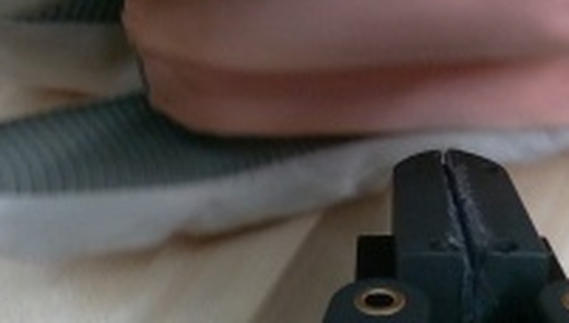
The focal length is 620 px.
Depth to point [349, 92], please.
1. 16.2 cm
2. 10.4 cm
2. 10.4 cm
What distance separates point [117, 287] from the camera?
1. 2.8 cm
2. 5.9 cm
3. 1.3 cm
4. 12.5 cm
4. 12.5 cm
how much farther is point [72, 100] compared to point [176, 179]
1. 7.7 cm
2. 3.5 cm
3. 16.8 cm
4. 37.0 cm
2. 3.5 cm
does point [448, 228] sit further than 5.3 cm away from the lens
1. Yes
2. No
1. Yes
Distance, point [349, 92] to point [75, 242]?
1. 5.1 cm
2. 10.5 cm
1. 5.1 cm
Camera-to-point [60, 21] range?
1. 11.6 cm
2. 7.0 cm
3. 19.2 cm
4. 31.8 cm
1. 11.6 cm
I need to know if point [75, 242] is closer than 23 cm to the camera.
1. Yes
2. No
1. Yes
